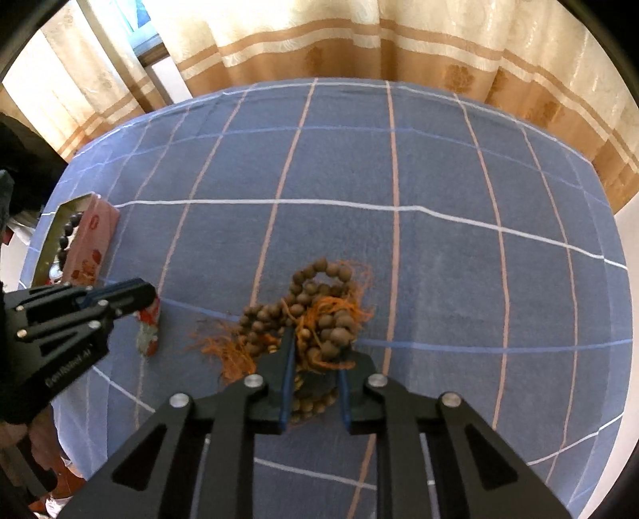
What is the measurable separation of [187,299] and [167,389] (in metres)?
0.073

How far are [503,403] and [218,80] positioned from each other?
875 mm

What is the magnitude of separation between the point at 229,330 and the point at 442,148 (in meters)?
0.231

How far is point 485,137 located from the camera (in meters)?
0.179

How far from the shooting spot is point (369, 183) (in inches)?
6.89

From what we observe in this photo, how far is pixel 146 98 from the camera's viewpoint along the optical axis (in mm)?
530

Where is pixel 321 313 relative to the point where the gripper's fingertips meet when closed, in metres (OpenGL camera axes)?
(0.003, 0.018, 0.017)

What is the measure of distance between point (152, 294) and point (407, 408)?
17.2cm

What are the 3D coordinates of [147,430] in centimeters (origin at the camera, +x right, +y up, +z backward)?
(-4.8, -4.6, -4.8)

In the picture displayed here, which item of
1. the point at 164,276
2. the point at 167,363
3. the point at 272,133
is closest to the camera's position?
the point at 167,363

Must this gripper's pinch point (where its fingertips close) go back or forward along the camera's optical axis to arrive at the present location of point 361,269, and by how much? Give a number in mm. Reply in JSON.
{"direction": "forward", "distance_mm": 24}

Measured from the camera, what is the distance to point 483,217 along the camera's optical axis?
0.153 meters

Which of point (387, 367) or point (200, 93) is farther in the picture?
point (200, 93)

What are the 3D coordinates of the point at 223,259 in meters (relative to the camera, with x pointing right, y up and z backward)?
(-0.066, 0.010, -0.173)

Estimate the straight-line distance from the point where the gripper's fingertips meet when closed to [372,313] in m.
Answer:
0.039

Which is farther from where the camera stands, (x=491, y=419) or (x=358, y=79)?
(x=358, y=79)

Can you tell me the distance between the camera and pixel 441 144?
180 millimetres

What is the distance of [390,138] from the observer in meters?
0.189

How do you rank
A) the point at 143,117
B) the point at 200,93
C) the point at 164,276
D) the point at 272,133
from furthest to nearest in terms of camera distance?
1. the point at 200,93
2. the point at 143,117
3. the point at 272,133
4. the point at 164,276

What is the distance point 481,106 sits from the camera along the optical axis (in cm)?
19.7

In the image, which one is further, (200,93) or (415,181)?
(200,93)

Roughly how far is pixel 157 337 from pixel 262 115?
24.1cm

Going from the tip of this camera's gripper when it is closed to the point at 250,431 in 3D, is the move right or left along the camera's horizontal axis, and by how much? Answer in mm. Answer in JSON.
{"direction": "left", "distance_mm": 20}

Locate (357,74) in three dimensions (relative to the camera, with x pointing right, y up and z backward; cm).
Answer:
(11.7, 51.6, -47.8)

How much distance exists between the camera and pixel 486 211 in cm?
15.4

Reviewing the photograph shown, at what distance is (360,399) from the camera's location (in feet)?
0.235

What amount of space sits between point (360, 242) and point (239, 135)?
0.176 m
